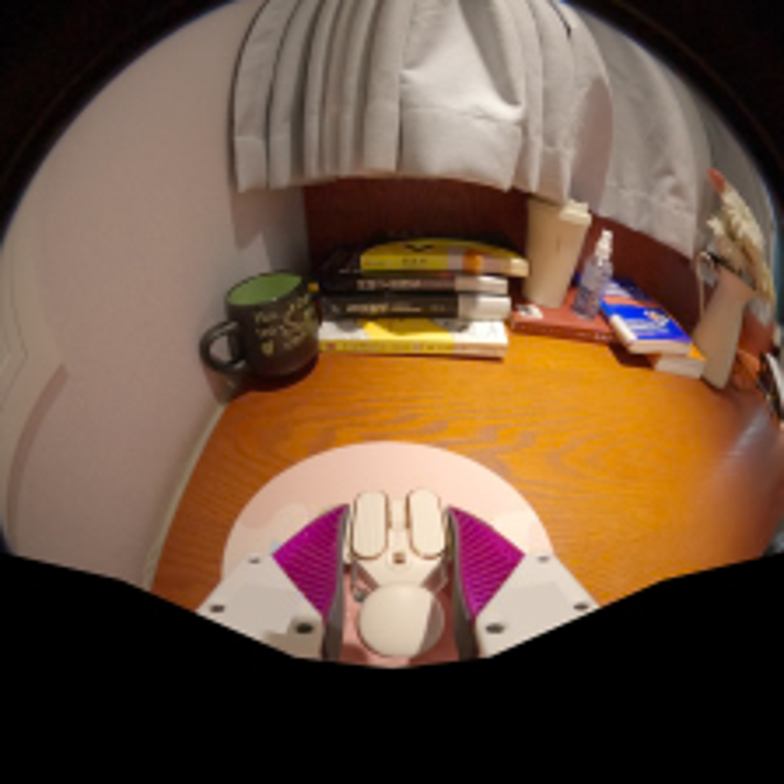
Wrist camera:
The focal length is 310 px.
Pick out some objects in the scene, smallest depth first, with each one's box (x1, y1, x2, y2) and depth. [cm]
1. pink round mat: [224, 441, 553, 665]; 22.3 cm
2. black mug: [200, 273, 318, 378]; 25.3 cm
3. white paper cup: [522, 196, 592, 308]; 30.3 cm
4. clear spray bottle: [574, 231, 612, 318]; 31.7 cm
5. book: [318, 318, 508, 357]; 34.0 cm
6. book: [360, 238, 528, 276]; 34.1 cm
7. book: [318, 290, 511, 322]; 34.7 cm
8. book: [315, 248, 511, 298]; 35.0 cm
9. book: [508, 287, 620, 343]; 36.2 cm

